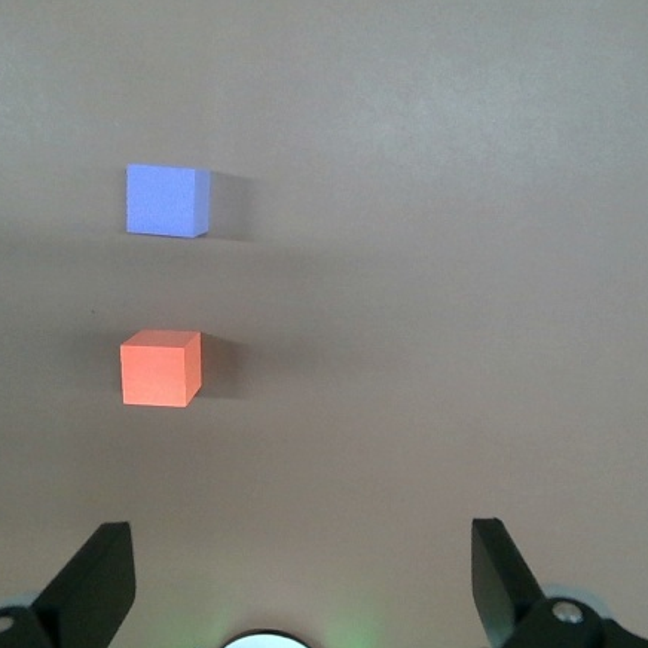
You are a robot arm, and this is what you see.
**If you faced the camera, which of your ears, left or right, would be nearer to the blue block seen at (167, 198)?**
Right.

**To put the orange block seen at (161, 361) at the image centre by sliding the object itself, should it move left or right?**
Right.

